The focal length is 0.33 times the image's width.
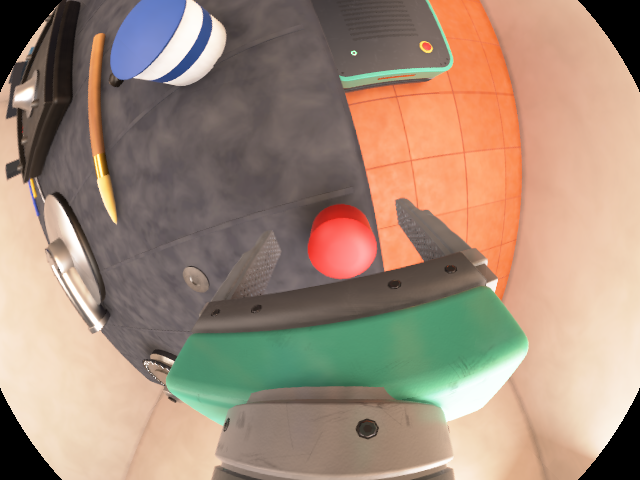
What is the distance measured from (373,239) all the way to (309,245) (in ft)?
0.208

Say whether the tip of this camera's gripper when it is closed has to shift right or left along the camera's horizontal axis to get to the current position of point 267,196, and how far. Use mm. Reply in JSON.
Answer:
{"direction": "left", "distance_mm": 74}

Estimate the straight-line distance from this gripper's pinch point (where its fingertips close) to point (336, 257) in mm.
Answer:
36

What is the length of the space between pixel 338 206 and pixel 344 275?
0.075m

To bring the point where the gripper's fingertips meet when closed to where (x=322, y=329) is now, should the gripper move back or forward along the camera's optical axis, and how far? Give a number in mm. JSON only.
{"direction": "back", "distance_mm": 128}

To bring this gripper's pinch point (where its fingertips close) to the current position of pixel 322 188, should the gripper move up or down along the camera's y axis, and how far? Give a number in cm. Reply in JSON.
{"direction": "up", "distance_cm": 4.5}

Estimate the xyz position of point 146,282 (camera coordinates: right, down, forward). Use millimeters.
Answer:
(-353, 86, 325)

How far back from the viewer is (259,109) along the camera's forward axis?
0.193 metres

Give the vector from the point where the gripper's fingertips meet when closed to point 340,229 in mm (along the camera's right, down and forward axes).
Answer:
(5, 2, 10)

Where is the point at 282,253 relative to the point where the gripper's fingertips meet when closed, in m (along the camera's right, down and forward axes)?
(-0.062, 0.029, 0.086)

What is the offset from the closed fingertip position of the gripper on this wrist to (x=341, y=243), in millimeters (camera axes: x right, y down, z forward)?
(7, 15, 14)

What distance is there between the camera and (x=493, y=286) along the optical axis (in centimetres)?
6.3

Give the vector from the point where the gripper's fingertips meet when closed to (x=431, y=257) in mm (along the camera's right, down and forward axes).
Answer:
(49, 21, -77)

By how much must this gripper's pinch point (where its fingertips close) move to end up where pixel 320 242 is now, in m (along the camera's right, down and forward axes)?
(-0.013, 0.014, 0.017)

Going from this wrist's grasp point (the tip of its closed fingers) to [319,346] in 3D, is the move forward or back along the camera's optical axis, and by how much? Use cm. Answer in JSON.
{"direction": "back", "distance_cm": 13.3}

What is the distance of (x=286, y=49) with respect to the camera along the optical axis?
160 mm

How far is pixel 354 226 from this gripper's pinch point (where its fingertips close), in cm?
2.1

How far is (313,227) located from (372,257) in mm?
68

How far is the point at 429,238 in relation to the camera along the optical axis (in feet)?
0.343

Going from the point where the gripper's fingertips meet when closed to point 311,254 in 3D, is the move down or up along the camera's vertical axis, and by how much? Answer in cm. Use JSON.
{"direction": "down", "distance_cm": 2.6}
